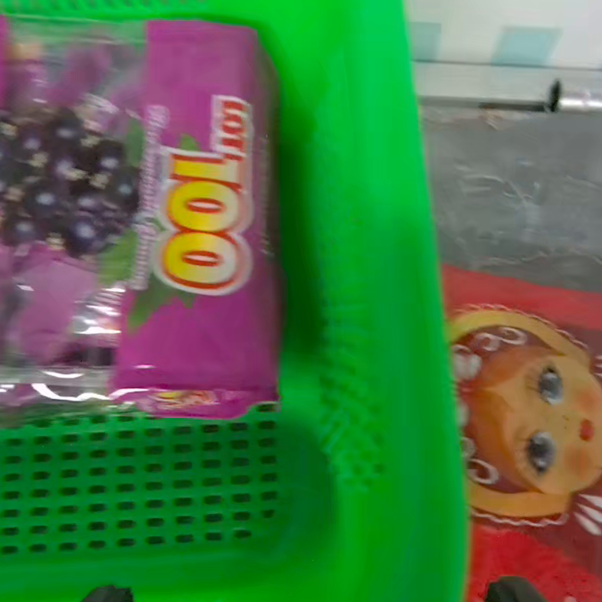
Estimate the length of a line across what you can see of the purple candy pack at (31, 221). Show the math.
Actual span ~ 14.3 cm
Opposite edges: (25, 413), (38, 19)
Span in pixels = sqrt((38 - 25)**2 + (413 - 19)**2) = 394 px
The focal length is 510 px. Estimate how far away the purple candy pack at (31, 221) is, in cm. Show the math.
Depth = focal length * actual span / span in pixels = 510 * 14.3 / 394 = 18.5 cm
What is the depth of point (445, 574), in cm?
11.9
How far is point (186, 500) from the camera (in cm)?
21.6
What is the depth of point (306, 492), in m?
0.212
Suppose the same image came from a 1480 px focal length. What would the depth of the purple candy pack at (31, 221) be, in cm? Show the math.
Depth = focal length * actual span / span in pixels = 1480 * 14.3 / 394 = 53.7 cm
